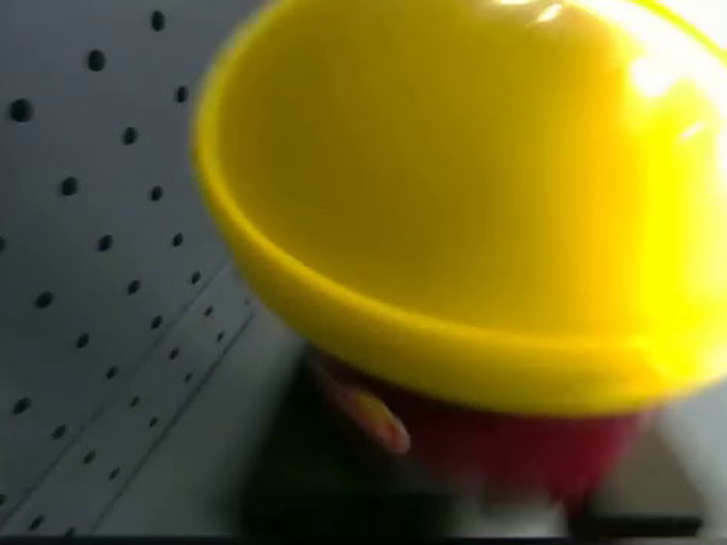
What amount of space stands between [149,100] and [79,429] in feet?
0.392

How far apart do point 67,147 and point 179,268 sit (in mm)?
72

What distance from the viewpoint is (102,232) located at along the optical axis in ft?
0.546

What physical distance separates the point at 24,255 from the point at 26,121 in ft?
0.120

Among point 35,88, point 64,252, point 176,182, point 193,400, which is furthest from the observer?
point 193,400

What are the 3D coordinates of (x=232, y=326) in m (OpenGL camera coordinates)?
(-0.066, -0.028, -0.259)

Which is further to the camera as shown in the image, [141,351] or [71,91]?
[141,351]

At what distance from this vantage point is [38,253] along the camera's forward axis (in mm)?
149

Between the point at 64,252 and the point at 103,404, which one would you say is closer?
the point at 64,252

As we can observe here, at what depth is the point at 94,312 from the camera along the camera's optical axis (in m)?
0.175

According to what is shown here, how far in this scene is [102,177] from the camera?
0.159 metres

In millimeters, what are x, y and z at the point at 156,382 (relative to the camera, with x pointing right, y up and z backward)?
(-88, -47, -219)

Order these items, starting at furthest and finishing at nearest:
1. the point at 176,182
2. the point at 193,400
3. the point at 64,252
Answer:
the point at 193,400
the point at 176,182
the point at 64,252

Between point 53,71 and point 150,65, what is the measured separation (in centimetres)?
3.2

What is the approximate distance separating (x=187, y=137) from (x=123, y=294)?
0.201 ft

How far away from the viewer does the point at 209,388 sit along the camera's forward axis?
0.251m

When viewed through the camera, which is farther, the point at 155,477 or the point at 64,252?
the point at 155,477

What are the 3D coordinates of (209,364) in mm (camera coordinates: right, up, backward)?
(-75, -45, -250)

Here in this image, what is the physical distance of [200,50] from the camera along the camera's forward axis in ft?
0.583

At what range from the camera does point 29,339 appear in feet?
0.513

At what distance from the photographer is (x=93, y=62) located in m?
0.147

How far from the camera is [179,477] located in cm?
22.5
